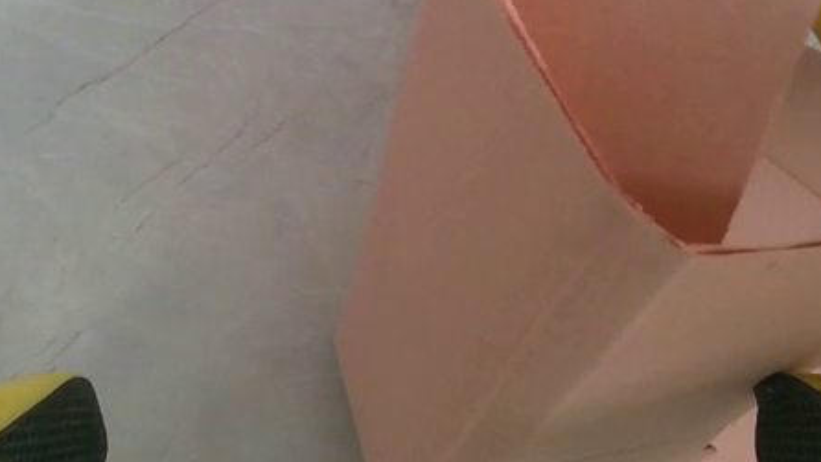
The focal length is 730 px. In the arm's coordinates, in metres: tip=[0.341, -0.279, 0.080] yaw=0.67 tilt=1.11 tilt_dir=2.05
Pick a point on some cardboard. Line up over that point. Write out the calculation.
Cardboard: at (556, 326)
Going straight down, the gripper lands at: (432, 413)
Gap right in the picture ≈ 0.003 m
Gap up in the picture ≈ 0.003 m
Picture right, in the arm's axes = (cos(yaw), sin(yaw)) = (cos(0.67), sin(0.67)) = (0.784, 0.621)
Picture up, in the arm's axes = (-sin(yaw), cos(yaw)) = (-0.621, 0.784)
Move = gap right × picture right + gap up × picture up = 0.003 × (0.784, 0.621) + 0.003 × (-0.621, 0.784) = (0.000, 0.004) m
Target = tip + move = (0.341, -0.279) + (0.000, 0.004) = (0.341, -0.275) m
Length of the move = √(0.000² + 0.004²) = 0.004 m
Lined up before moving (within 0.02 m)? 0.004 < 0.02, so yes
